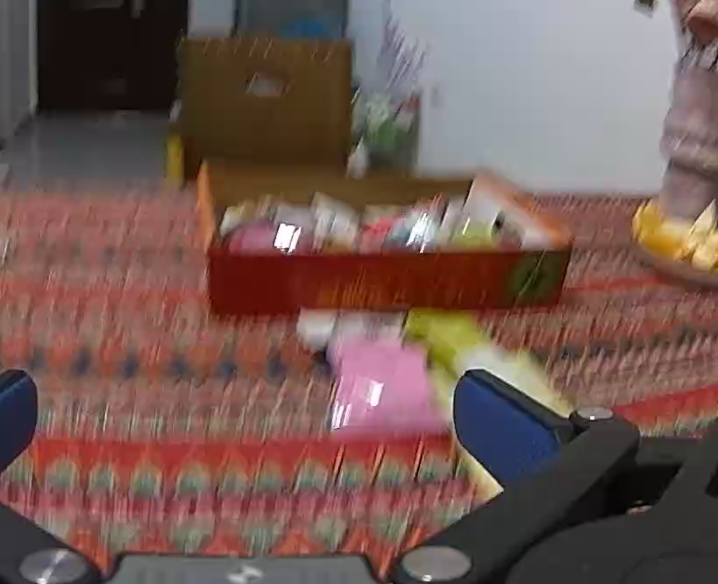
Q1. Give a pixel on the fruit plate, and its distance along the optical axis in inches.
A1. (692, 245), 27.9 in

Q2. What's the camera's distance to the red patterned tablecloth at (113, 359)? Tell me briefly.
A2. Approximately 17.9 in.

